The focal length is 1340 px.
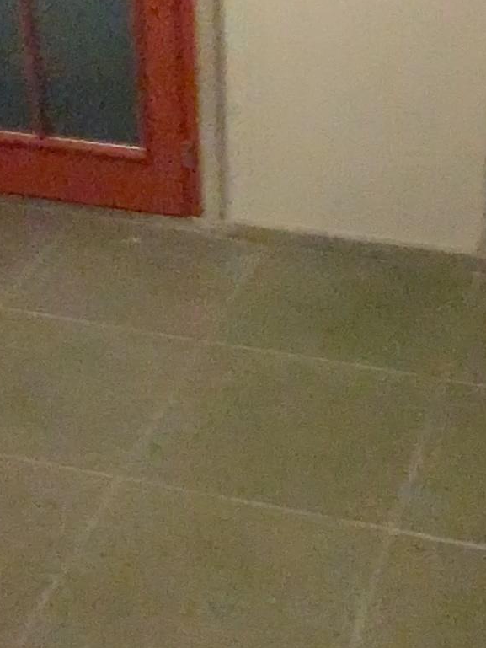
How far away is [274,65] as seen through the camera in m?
4.23

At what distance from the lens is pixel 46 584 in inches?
126

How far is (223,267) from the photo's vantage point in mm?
4415

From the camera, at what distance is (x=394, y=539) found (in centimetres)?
331

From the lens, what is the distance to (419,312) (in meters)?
4.18

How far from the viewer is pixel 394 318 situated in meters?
4.16

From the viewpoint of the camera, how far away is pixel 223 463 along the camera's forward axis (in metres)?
3.58

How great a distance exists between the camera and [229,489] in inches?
138
